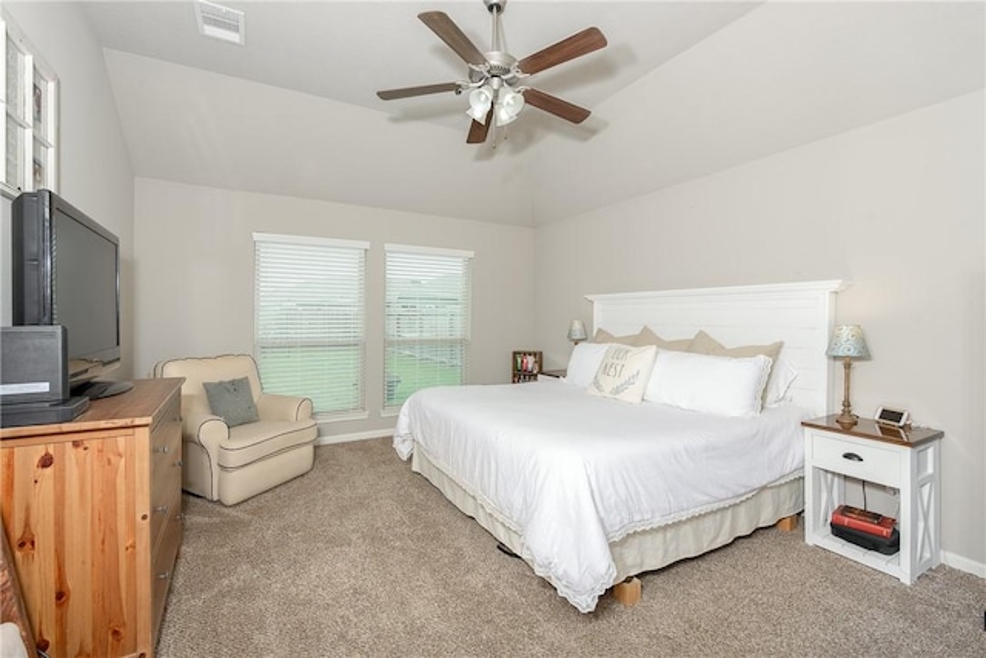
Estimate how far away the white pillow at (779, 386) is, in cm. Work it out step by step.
Edges: (788, 361), (770, 407)
Physical size: about 33.3 cm
Apparent size = sqrt((788 - 770)^2 + (407 - 361)^2) = 49 px
Focal length: about 460 px
Distance from the camera = focal length * physical size / apparent size = 460 * 33.3 / 49 = 312.6 cm
